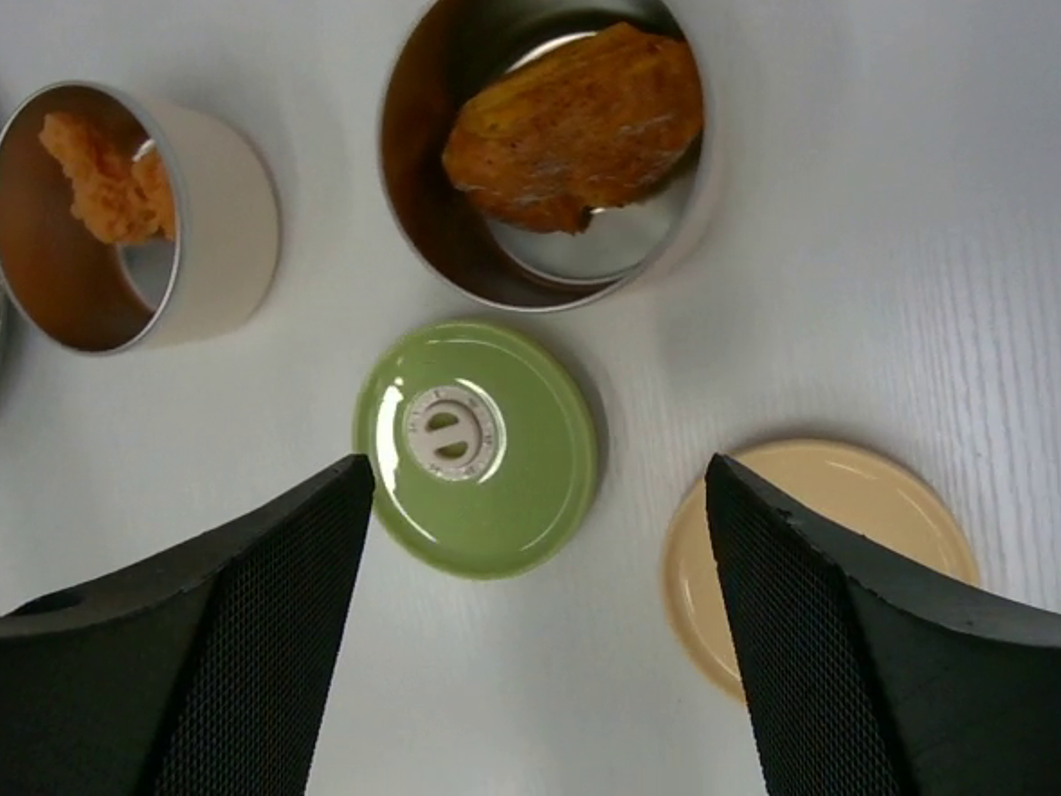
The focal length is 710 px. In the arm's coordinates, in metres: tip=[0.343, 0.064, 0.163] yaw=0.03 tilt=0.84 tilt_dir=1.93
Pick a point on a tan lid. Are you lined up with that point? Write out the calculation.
Tan lid: at (849, 485)
Spot straight below the gripper: (661, 389)
Gap right in the image: about 0.073 m
Gap up in the image: about -0.031 m
Image right, in the arm's axes = (cos(yaw), sin(yaw)) = (cos(0.03), sin(0.03)) = (1.000, 0.030)
Image up, in the arm's axes = (-sin(yaw), cos(yaw)) = (-0.030, 1.000)
Move = gap right * image right + gap up * image up = 0.073 * (1.000, 0.030) + (-0.031) * (-0.030, 1.000) = (0.074, -0.029) m
Goal = tip + move = (0.343, 0.064) + (0.074, -0.029) = (0.417, 0.035) m
Distance to move = sqrt(0.074^2 + (-0.029)^2) = 0.079 m
Lined up (within 0.02 m)? 0.079 >= 0.02, so no
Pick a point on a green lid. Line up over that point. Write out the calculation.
Green lid: at (472, 425)
Spot straight below the gripper: (661, 389)
Gap right in the image: about -0.081 m
Gap up in the image: about -0.020 m
Image right, in the arm's axes = (cos(yaw), sin(yaw)) = (cos(0.03), sin(0.03)) = (1.000, 0.030)
Image up, in the arm's axes = (-sin(yaw), cos(yaw)) = (-0.030, 1.000)
Move = gap right * image right + gap up * image up = -0.081 * (1.000, 0.030) + (-0.020) * (-0.030, 1.000) = (-0.080, -0.022) m
Goal = tip + move = (0.343, 0.064) + (-0.080, -0.022) = (0.263, 0.042) m
Distance to move = sqrt((-0.080)^2 + (-0.022)^2) = 0.083 m
Lined up before the move (within 0.02 m)? 0.083 >= 0.02, so no
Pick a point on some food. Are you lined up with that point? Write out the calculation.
Food: at (580, 130)
Spot straight below the gripper: (661, 389)
Gap right in the image: about -0.017 m
Gap up in the image: about 0.091 m
Image right, in the arm's axes = (cos(yaw), sin(yaw)) = (cos(0.03), sin(0.03)) = (1.000, 0.030)
Image up, in the arm's axes = (-sin(yaw), cos(yaw)) = (-0.030, 1.000)
Move = gap right * image right + gap up * image up = -0.017 * (1.000, 0.030) + 0.091 * (-0.030, 1.000) = (-0.020, 0.090) m
Goal = tip + move = (0.343, 0.064) + (-0.020, 0.090) = (0.323, 0.154) m
Distance to move = sqrt((-0.020)^2 + 0.090^2) = 0.092 m
Lined up (within 0.02 m)? 0.092 >= 0.02, so no
